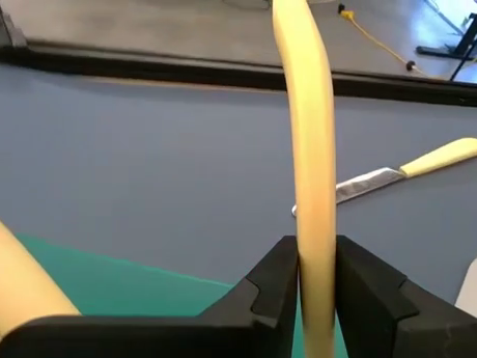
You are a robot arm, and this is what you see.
- Please estimate the fingertips' distance from the yellow handle at (466, 148).
- 25.8 centimetres.
